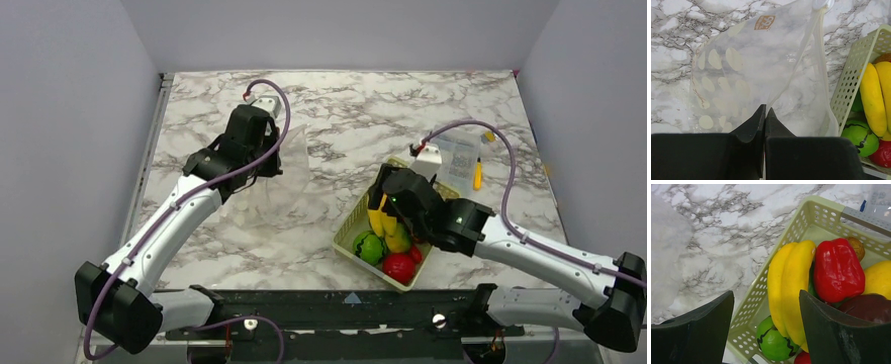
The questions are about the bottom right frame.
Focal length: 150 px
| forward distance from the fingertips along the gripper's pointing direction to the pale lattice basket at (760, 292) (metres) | 0.078 |
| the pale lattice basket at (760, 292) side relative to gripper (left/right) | left |
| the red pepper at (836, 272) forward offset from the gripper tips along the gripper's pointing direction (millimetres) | 46 |
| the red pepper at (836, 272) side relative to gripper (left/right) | right |
